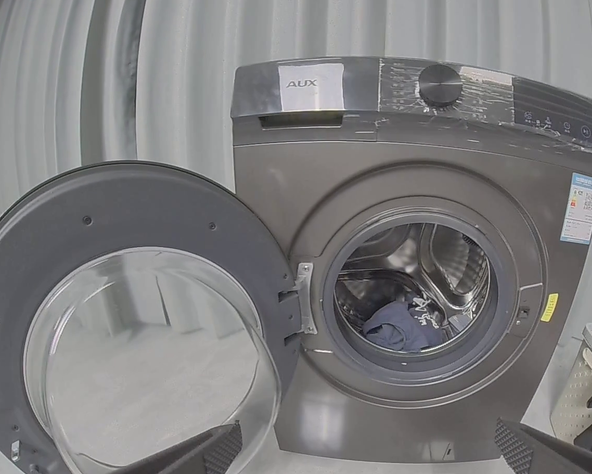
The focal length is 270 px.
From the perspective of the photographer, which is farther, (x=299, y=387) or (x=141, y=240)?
(x=299, y=387)

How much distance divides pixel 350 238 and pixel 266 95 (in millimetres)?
245

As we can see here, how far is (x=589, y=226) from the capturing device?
0.913 ft

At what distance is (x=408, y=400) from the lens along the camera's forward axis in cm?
44.6

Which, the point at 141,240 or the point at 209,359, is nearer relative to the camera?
the point at 141,240

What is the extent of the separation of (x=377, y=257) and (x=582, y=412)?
71.5 cm

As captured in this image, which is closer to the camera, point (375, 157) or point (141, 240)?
point (141, 240)

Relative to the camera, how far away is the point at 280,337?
40.3 cm

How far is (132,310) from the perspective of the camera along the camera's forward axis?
126.6 cm

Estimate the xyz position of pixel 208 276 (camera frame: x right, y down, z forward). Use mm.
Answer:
(-105, 44, 322)

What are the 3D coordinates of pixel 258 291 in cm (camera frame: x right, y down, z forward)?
(-5.3, 7.2, 37.1)

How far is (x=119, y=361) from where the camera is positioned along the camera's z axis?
1030mm

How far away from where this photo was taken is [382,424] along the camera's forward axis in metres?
0.472

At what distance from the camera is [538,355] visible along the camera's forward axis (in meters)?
0.342

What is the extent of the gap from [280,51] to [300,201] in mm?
742

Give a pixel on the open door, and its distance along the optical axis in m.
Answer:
(125,309), 1.269 m

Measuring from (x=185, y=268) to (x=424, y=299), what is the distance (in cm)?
66.0

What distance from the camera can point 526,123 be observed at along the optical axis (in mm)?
284
